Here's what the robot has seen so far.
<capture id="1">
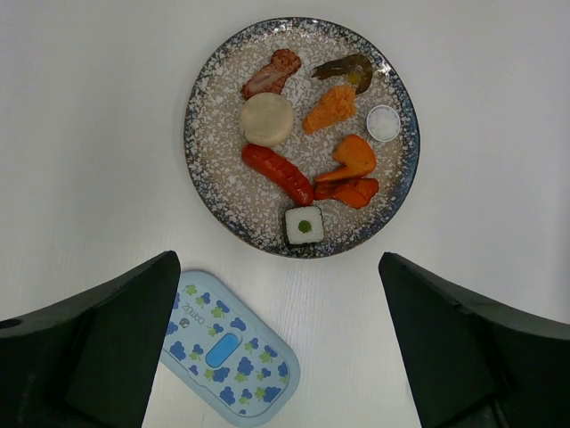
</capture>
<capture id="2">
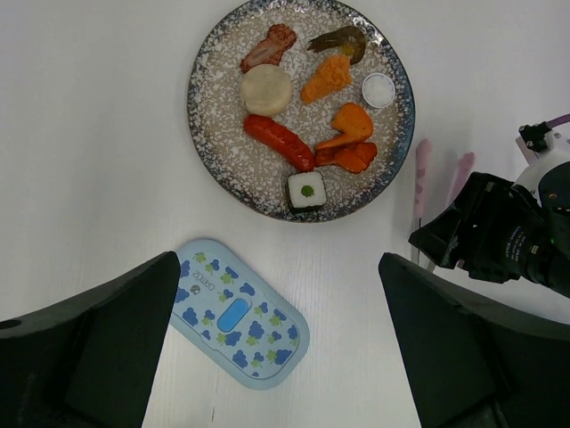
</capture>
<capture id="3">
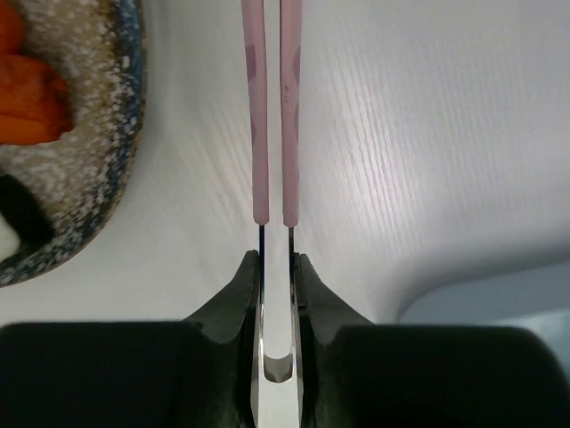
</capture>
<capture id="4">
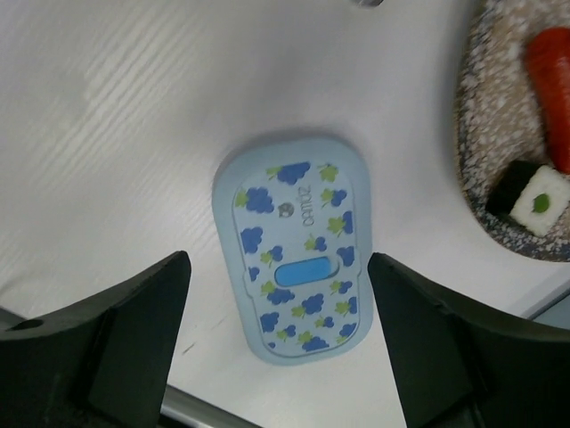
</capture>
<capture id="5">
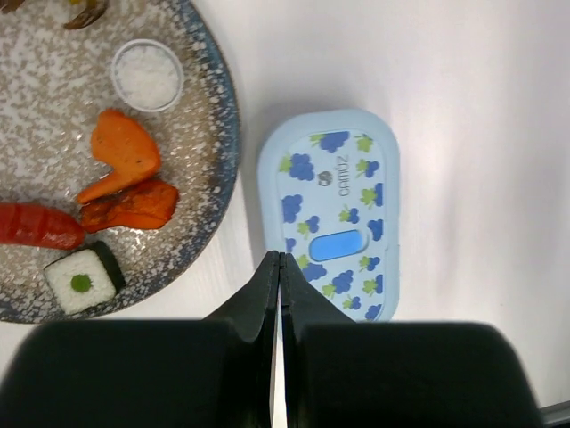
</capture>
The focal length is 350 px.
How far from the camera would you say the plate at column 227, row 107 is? Looks like 9.4 in.
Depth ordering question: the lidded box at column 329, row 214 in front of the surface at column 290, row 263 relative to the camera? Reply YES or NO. NO.
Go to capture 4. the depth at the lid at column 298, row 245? Around 9.3 in.
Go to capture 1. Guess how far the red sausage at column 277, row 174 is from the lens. Maybe 14.6 in.
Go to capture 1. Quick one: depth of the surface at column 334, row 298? About 16.0 in from the camera.
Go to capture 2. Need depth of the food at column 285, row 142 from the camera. Maybe 15.1 in.
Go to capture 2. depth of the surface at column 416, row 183 Around 17.4 in.
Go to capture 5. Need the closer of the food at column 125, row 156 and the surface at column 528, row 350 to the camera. The food at column 125, row 156 sits closer.
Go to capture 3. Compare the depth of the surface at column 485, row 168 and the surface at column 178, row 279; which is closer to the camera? The surface at column 485, row 168 is nearer.
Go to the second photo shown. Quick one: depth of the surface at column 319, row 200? It's roughly 15.1 in from the lens.
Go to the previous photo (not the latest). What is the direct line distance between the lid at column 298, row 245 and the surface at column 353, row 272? roughly 1.9 in
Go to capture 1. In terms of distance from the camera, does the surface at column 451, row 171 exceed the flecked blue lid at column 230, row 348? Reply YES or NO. YES.
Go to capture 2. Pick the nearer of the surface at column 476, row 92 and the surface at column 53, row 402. I'd say the surface at column 53, row 402.
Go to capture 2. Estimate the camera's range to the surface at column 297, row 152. It's roughly 15.2 in from the lens.
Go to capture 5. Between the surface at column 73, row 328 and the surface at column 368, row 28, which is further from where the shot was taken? The farther one is the surface at column 368, row 28.
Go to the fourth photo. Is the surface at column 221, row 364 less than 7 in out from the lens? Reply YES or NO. NO.
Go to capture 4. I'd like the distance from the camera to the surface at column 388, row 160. That's 8.9 in.
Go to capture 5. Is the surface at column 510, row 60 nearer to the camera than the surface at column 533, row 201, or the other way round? The closer one is the surface at column 510, row 60.
